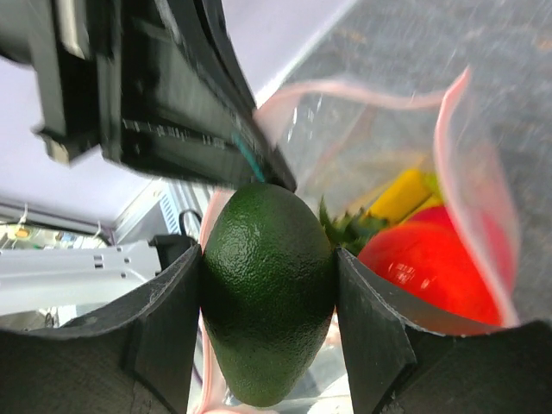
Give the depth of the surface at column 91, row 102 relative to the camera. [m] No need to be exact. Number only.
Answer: 0.14
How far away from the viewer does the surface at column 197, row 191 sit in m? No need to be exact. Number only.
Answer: 0.64
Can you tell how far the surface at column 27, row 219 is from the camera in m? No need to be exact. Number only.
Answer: 0.63
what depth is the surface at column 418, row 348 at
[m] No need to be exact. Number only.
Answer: 0.06
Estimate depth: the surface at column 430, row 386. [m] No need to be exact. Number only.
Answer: 0.06
